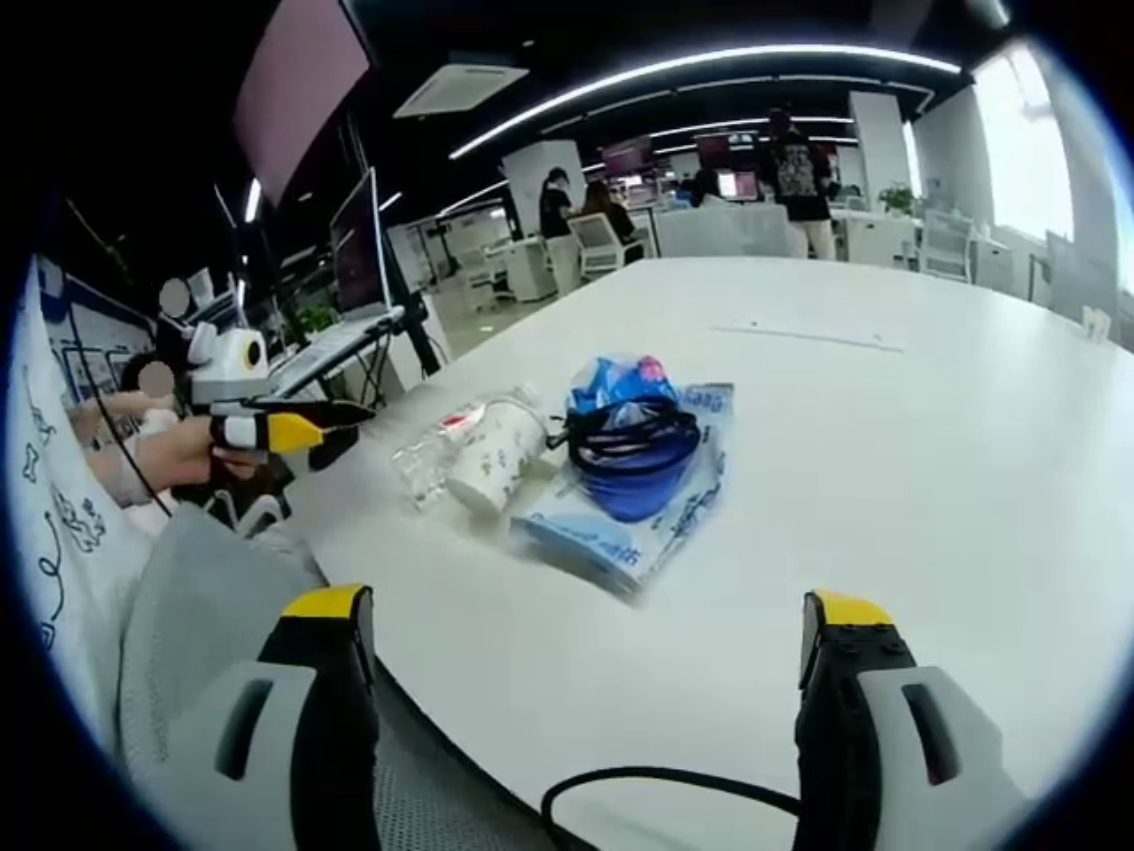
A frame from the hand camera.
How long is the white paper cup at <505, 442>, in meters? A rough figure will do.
0.10
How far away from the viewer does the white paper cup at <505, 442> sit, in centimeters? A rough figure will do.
29
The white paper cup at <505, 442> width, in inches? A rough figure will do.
2
